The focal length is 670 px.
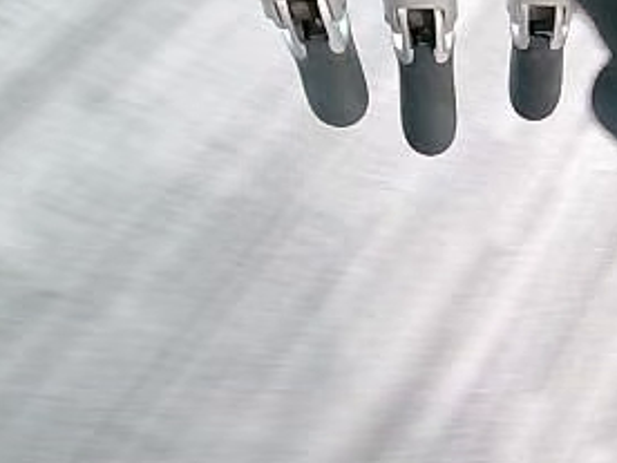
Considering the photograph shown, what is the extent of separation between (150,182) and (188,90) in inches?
3.14

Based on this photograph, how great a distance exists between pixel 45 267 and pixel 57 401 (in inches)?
3.74

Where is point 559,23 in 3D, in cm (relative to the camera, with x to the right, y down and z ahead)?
(5.2, -4.4, 13.4)

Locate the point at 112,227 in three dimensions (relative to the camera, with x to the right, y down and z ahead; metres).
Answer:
(-0.140, -0.004, 0.553)

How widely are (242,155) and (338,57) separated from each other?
0.414 meters

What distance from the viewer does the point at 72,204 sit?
0.548 meters

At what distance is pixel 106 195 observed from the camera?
0.554 metres

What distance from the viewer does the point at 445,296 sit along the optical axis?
63.0cm

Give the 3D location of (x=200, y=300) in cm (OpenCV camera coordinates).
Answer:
(-8.0, 5.4, 56.4)

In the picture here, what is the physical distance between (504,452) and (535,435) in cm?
4.1

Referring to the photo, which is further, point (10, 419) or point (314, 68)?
point (10, 419)

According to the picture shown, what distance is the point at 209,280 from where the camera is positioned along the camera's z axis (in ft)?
1.861

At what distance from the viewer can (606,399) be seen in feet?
2.245

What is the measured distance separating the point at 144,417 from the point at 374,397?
0.605 feet

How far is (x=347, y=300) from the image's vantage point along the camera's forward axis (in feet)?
1.963

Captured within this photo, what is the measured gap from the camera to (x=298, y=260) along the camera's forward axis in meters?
0.589

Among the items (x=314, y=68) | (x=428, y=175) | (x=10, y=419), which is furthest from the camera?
(x=428, y=175)

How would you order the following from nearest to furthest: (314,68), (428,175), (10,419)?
(314,68) < (10,419) < (428,175)

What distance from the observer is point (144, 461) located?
544 millimetres

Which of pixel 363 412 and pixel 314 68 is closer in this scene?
pixel 314 68

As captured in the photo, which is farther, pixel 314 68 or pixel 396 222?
pixel 396 222

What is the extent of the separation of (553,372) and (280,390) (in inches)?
11.27

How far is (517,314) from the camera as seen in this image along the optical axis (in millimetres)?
654
